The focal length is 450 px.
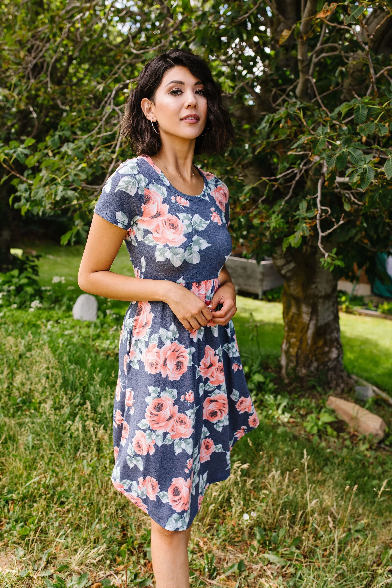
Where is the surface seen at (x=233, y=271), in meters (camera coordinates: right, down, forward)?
(0.81, -0.48, 9.65)

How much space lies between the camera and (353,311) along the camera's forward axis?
344 inches

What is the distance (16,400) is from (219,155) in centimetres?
213

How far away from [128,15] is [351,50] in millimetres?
2102

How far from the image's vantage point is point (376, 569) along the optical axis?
2023 millimetres

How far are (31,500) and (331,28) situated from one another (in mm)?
3533

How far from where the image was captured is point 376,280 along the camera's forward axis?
8.94 metres

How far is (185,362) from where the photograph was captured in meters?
1.49

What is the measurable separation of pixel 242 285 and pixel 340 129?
299 inches

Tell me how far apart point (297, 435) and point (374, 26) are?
9.61 feet

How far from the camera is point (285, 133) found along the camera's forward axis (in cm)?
236

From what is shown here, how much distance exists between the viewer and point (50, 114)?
487 centimetres

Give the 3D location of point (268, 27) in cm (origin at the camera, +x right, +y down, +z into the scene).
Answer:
(54, -200, 338)

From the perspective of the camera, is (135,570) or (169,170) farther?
(135,570)

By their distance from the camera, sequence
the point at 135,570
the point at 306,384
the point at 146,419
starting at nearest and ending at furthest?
the point at 146,419
the point at 135,570
the point at 306,384

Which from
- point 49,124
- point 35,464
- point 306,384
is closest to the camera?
point 35,464

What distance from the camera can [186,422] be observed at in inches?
58.2

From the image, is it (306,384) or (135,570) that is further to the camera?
(306,384)

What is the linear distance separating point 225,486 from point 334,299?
7.56 feet

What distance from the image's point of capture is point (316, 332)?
13.5 feet

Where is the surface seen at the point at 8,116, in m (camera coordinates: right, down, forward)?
(-2.41, -2.28, 5.78)

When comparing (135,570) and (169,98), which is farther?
(135,570)

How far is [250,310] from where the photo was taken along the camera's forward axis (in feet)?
26.9
